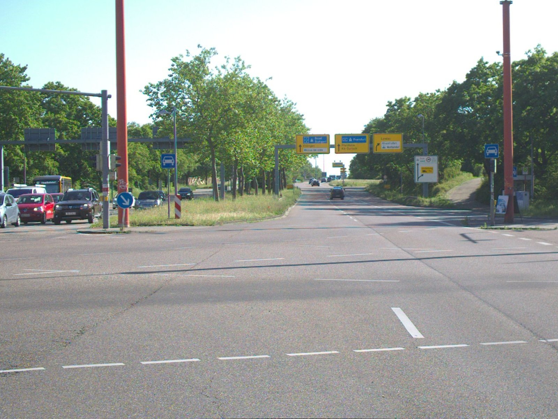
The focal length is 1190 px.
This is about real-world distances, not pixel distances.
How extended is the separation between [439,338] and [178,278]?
850cm

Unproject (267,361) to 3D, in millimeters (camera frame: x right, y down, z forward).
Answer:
(-103, 1385, 10992)

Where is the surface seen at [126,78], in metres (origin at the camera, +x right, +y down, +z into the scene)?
(-6.12, -5.24, 47.97)

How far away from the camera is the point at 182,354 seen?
453 inches

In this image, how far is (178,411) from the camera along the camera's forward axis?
8572 mm

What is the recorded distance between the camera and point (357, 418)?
8208 millimetres

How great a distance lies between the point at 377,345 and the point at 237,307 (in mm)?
3941

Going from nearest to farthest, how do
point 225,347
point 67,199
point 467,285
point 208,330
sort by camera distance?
point 225,347, point 208,330, point 467,285, point 67,199

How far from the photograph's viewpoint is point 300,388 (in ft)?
31.6

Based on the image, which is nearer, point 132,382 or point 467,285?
point 132,382

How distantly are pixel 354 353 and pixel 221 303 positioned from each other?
485cm

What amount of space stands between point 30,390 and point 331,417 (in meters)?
2.54

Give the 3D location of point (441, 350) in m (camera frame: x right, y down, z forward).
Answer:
(1.61, 1.38, 11.80)

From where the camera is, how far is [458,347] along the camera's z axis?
11923 millimetres

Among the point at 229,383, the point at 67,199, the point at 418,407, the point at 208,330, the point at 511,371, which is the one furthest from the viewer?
the point at 67,199

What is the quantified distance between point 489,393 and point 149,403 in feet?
8.61

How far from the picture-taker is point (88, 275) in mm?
21297

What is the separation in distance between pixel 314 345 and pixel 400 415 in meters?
3.69

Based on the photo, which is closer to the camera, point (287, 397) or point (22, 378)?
point (287, 397)

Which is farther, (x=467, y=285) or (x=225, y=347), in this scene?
(x=467, y=285)

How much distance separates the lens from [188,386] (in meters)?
9.67

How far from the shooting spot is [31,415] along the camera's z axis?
835cm

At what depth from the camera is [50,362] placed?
10996mm
